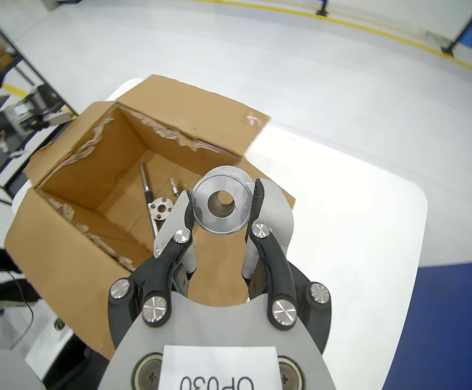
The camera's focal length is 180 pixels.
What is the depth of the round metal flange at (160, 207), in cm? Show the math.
Actual size ≈ 5.6 cm
Edges: (154, 218), (166, 198)
Size in the image = √((166 − 154)² + (218 − 198)²) = 23 px
Distance from the camera = focal length × actual size / size in the image = 180 × 5.6 / 23 = 43.8 cm
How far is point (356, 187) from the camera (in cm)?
41.7
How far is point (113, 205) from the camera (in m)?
0.445
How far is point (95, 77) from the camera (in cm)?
174.8
